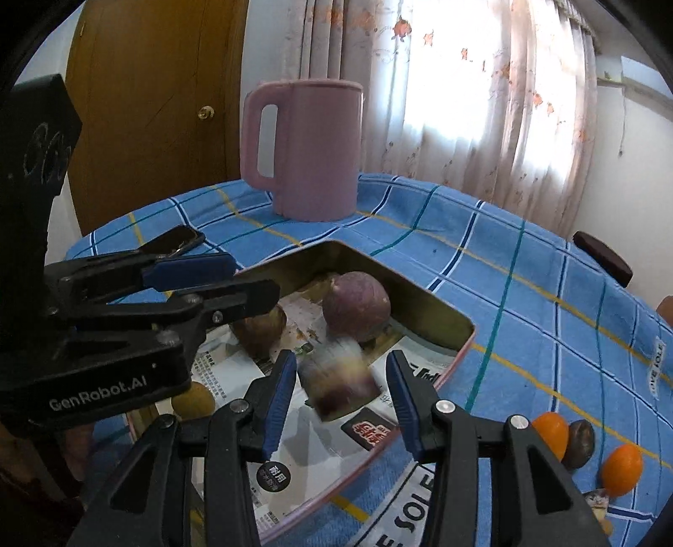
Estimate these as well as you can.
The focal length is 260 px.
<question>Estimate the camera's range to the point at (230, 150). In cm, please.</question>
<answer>86.1 centimeters.</answer>
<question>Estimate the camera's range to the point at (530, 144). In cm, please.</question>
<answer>104.5 centimeters.</answer>
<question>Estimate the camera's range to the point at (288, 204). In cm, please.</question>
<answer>36.5 centimeters.</answer>
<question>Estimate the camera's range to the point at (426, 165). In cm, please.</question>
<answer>105.6 centimeters.</answer>
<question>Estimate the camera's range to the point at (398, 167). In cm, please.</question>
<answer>99.1 centimeters.</answer>
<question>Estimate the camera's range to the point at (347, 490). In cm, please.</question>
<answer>10.8 centimeters.</answer>
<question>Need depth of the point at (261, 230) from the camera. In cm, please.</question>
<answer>33.3 centimeters.</answer>
